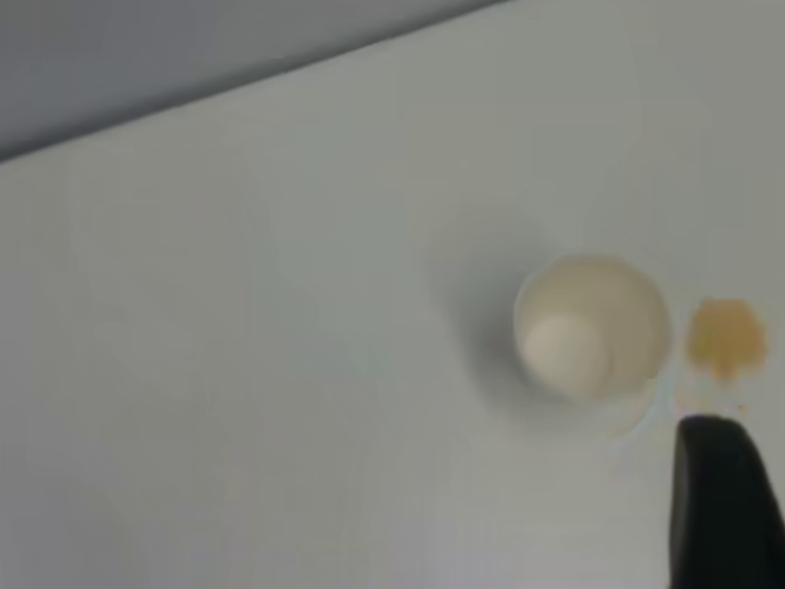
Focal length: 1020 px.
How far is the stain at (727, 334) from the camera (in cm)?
72.5
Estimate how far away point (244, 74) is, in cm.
73.3
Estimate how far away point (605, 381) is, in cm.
66.3
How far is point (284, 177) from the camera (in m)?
0.69
